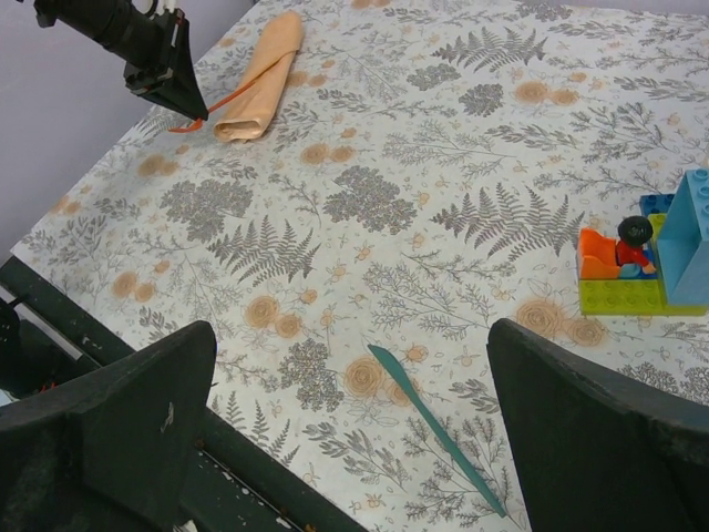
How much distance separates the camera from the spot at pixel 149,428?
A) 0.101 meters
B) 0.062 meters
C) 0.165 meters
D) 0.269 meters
A
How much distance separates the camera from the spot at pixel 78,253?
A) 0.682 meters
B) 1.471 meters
A
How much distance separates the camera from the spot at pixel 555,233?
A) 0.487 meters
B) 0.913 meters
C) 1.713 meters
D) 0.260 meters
A
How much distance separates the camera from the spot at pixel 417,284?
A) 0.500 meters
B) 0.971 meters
A
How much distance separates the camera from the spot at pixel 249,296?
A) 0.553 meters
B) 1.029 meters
A
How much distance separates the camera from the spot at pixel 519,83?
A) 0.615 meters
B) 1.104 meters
A
